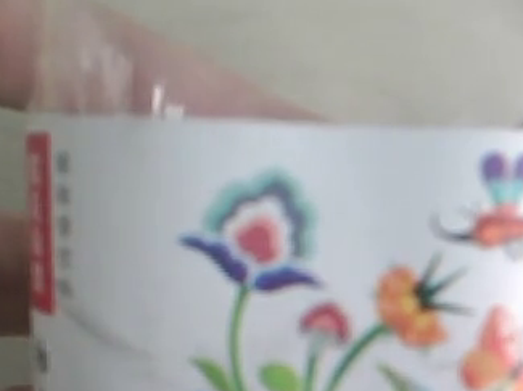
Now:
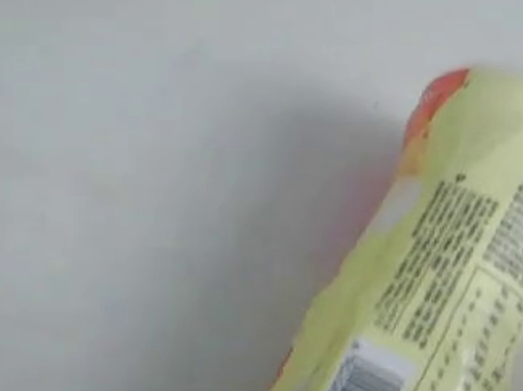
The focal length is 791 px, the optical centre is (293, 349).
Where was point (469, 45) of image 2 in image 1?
out of view
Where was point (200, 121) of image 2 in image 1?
out of view
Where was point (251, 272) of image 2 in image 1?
out of view
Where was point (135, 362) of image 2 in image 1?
out of view
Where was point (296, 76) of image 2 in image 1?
out of view
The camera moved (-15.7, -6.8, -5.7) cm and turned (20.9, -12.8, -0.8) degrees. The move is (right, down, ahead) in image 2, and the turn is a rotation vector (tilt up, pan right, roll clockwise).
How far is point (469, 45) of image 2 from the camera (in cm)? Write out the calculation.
Same point in image 1: out of view, so can't triangulate
Depth by eye ≈ 29.4 cm
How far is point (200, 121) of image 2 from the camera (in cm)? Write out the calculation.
Same point in image 1: out of view, so can't triangulate
Depth by eye ≈ 29.7 cm
